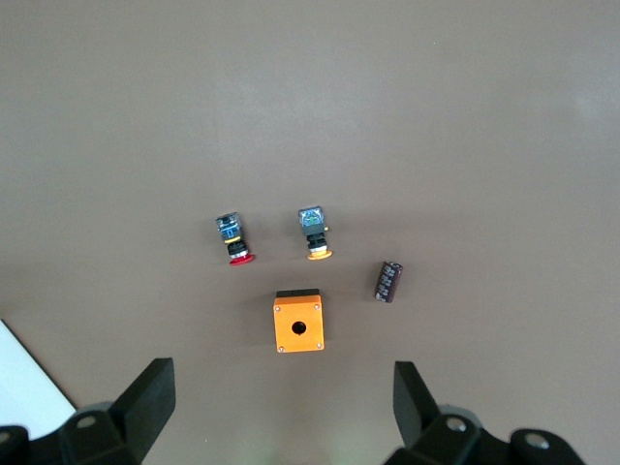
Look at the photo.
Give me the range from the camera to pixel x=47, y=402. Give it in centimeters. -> about 61.5 centimeters
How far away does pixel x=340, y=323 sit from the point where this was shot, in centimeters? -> about 63.1 centimeters
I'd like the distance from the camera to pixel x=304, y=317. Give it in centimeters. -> about 56.3 centimeters
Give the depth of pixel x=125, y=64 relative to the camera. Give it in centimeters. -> about 54.0 centimeters
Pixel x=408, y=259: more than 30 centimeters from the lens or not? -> yes
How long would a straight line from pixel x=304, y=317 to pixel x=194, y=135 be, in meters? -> about 0.320 meters
